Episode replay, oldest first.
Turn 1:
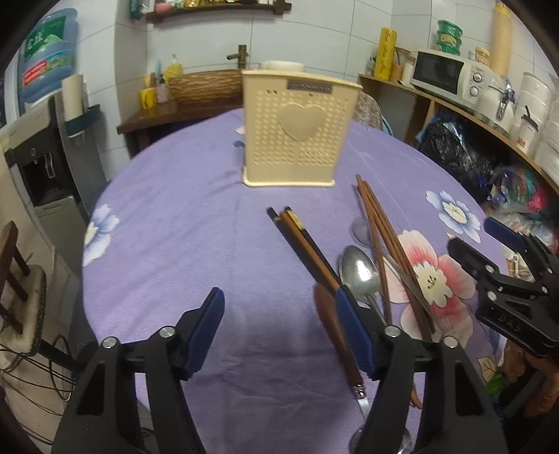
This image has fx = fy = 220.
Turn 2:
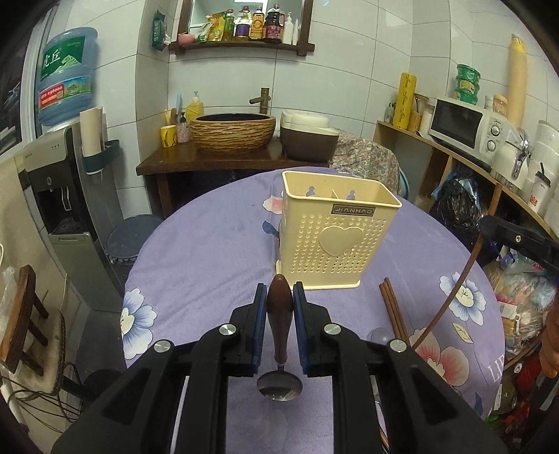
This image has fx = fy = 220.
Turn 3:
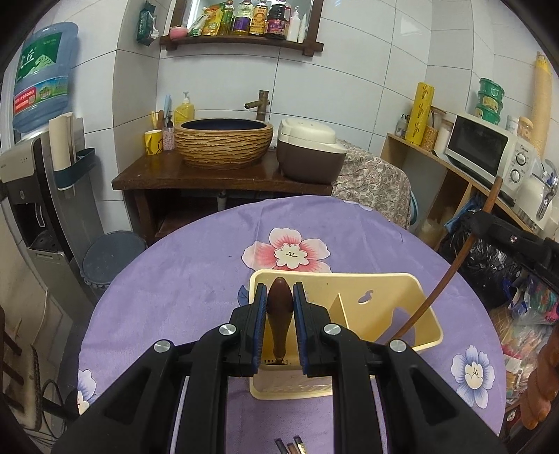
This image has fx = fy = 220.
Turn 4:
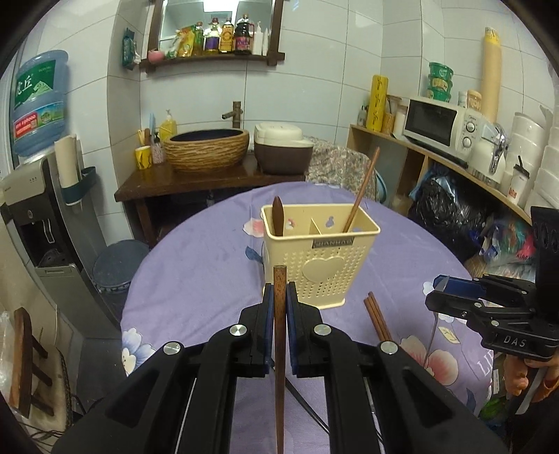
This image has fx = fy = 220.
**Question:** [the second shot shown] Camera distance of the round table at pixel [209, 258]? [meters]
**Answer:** 0.336 m, roughly.

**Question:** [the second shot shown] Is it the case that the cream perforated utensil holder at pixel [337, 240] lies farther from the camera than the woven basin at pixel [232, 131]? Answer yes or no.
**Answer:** no

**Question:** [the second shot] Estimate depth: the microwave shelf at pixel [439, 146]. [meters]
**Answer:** 0.708 m or so.

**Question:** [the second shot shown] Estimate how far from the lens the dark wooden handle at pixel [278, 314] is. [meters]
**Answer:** It's roughly 0.110 m from the lens.

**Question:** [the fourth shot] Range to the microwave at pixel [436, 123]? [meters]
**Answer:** Roughly 0.697 m.

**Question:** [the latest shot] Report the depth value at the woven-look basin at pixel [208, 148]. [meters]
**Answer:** 0.707 m from the camera.

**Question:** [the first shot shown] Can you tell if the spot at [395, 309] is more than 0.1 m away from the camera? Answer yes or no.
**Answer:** yes

